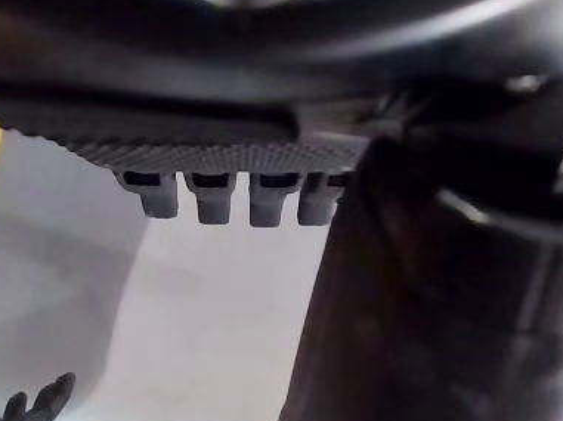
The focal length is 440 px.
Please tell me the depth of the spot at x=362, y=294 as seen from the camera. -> Roughly 0.059 meters
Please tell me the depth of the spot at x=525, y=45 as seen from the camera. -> Roughly 0.053 meters
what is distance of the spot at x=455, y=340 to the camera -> Roughly 0.054 meters
